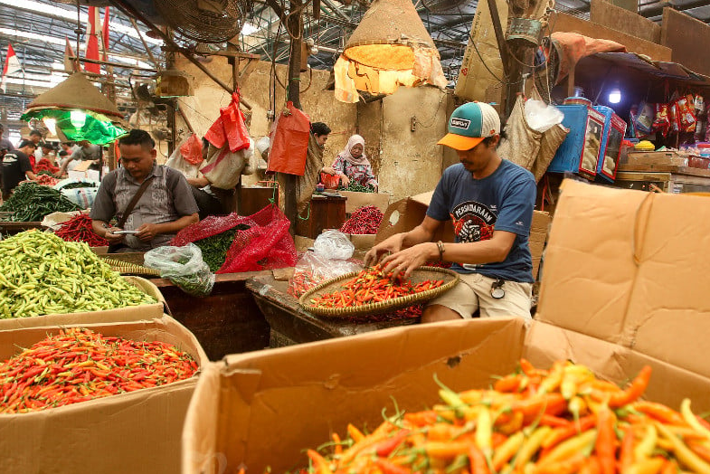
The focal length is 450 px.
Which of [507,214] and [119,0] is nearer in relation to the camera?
[507,214]

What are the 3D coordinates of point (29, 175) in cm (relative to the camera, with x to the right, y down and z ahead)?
(-724, -136, 950)

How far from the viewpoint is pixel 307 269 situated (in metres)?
3.93

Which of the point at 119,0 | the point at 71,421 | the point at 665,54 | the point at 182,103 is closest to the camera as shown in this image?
the point at 71,421

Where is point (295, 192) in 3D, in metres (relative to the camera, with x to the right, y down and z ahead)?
(-0.77, -0.57, 5.64)

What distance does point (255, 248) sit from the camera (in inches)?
178

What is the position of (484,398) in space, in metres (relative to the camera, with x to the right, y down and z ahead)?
(0.30, 0.37, 1.07)

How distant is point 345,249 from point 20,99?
39.6 meters

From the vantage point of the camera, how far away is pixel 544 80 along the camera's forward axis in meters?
6.36

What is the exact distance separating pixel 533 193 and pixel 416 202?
1.10 meters

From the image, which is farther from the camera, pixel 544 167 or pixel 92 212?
pixel 544 167

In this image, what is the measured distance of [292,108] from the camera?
531cm

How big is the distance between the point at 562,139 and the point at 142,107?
11.1m

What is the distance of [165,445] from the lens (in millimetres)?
2096

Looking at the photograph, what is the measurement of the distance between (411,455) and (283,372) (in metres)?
0.39

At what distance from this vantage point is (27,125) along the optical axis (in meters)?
27.6

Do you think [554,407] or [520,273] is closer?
[554,407]

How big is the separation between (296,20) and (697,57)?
8444mm

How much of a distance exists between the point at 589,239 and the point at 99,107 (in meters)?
4.41

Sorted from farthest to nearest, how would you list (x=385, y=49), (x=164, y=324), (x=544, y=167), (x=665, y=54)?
(x=665, y=54) > (x=544, y=167) > (x=385, y=49) > (x=164, y=324)

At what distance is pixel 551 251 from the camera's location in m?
1.67

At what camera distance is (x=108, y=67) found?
1056cm

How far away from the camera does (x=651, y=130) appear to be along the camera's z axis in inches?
310
